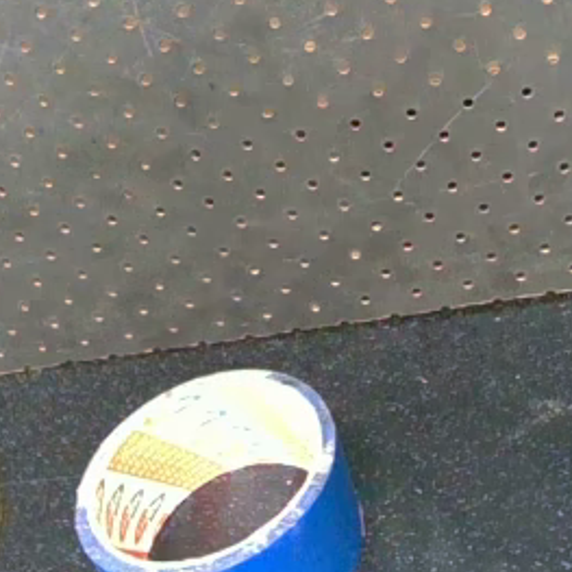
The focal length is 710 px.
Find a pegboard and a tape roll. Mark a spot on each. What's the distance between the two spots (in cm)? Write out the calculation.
Pegboard: pixel (473, 68), depth ≈ 30.8 cm
Tape roll: pixel (216, 514), depth ≈ 28.5 cm
Offset in the image plane ≈ 21.3 cm
Depth offset = 30.8 - 28.5 = 2.3 cm
Distance = √(offset in the image plane² + depth offset²) = √(21.3² + 2.3²) = 21.4 cm
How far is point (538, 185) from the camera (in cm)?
32.6
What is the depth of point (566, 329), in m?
0.33
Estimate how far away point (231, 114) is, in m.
0.33
